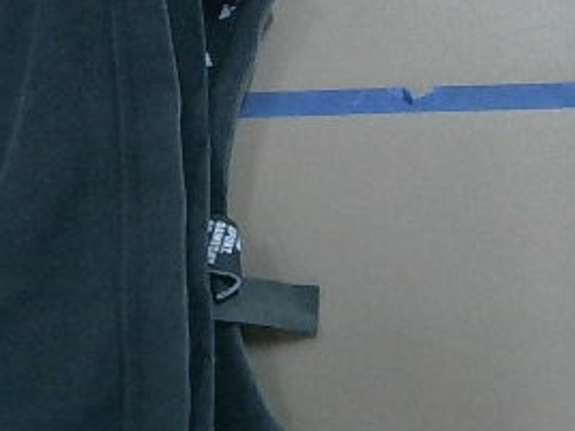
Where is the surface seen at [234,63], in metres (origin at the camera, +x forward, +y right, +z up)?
(0.360, -0.019, 0.056)

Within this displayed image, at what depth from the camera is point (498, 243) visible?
33.9 centimetres

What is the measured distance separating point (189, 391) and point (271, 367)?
0.099ft

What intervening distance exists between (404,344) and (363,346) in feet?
0.045

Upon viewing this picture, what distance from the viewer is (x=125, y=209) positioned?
34.3 cm

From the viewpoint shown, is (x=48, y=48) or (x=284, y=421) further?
(x=48, y=48)

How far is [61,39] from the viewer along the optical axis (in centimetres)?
35.7

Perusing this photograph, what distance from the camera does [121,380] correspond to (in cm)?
32.8

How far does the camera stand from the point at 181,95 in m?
0.352

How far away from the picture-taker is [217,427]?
12.97 inches

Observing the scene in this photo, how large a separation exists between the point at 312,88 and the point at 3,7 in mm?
120

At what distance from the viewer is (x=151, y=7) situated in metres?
0.352

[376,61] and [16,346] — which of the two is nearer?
[16,346]

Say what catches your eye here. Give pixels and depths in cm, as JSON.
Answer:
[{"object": "small white neck label", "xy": [224, 236], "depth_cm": 33.8}]

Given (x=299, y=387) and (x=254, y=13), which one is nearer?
(x=299, y=387)

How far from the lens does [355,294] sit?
1.118 ft

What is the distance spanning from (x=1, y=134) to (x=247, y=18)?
97mm

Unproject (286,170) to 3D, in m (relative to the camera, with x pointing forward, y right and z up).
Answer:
(0.355, 0.000, 0.016)
